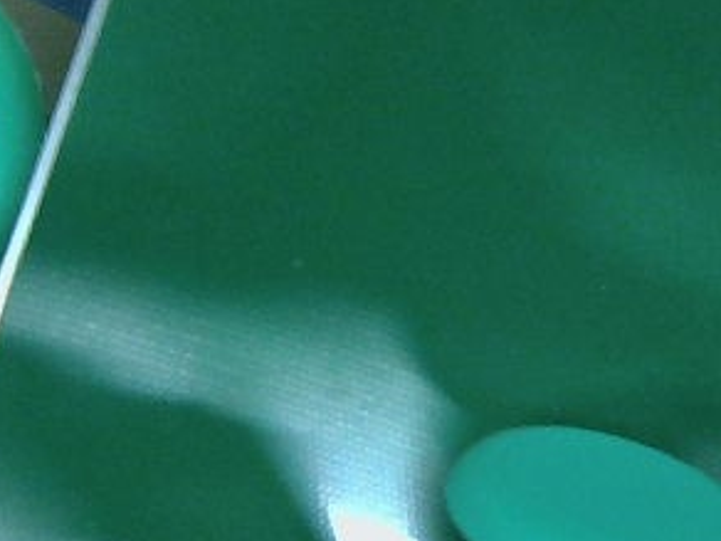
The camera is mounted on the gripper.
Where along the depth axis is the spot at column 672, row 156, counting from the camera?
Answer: I'd estimate 136 mm.
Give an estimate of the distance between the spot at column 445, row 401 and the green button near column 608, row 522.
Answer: I'd say 26 mm.
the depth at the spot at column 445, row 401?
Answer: About 142 mm.
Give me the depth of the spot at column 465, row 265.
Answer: I'd say 138 mm.
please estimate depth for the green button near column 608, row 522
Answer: That's 127 mm.
